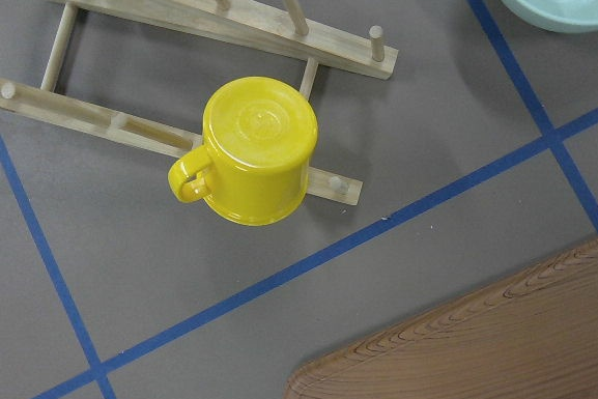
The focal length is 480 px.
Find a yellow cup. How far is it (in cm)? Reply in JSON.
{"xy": [247, 169], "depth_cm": 26.4}
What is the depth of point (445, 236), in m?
0.361
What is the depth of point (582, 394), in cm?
33.2
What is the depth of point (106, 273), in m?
0.396
